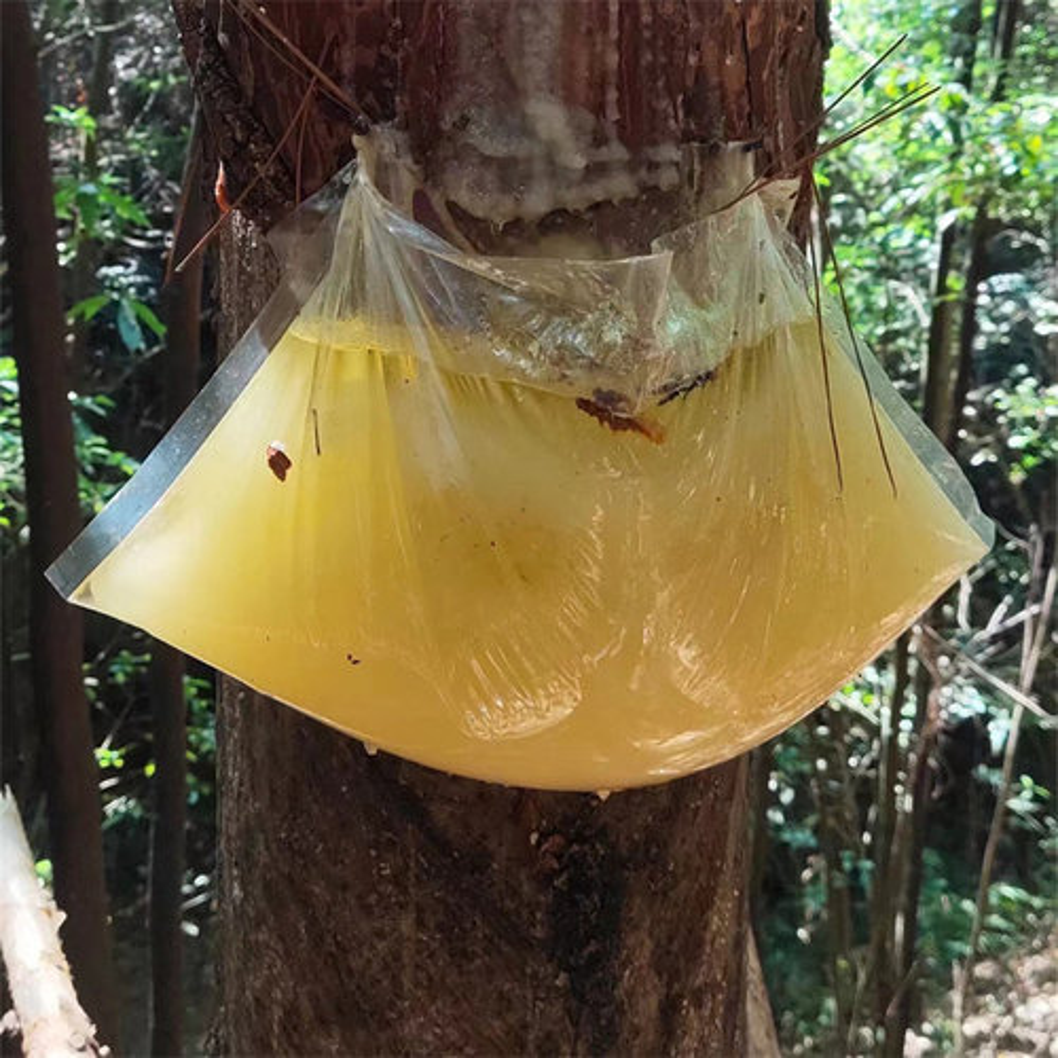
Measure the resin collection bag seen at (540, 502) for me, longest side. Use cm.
32.0 cm

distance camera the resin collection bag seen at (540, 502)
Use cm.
59.4 cm

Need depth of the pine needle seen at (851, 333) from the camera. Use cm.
67.6 cm

